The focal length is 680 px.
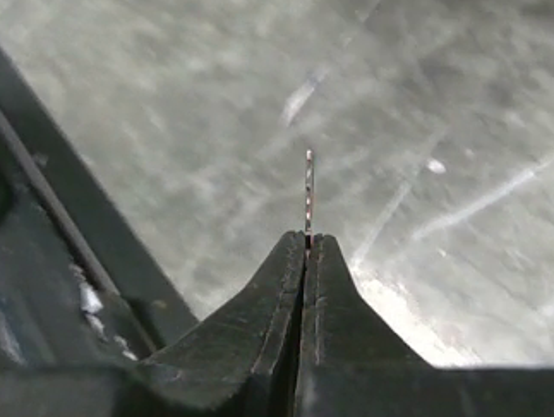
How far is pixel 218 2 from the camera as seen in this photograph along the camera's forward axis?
397 millimetres

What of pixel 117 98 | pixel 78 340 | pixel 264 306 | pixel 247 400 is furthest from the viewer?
pixel 117 98

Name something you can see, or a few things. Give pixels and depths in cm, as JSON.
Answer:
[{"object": "key", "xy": [309, 194], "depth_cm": 32.4}]

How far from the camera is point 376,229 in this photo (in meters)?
0.298

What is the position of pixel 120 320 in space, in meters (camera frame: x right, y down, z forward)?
(-0.084, 0.060, 0.381)

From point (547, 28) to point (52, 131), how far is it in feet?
1.083

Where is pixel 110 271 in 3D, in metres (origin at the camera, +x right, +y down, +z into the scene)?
(-0.094, 0.036, 0.397)

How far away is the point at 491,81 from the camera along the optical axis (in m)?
0.281

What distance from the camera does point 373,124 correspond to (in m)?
0.312

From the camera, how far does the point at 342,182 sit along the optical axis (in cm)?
31.5

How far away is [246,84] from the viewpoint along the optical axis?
367mm

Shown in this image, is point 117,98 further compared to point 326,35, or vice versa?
point 117,98

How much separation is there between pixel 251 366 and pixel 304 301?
0.026 m

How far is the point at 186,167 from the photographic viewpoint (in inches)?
14.96

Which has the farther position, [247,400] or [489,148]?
[489,148]

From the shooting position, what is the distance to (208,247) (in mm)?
356

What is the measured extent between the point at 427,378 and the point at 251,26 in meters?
0.360

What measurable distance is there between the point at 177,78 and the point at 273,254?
290mm
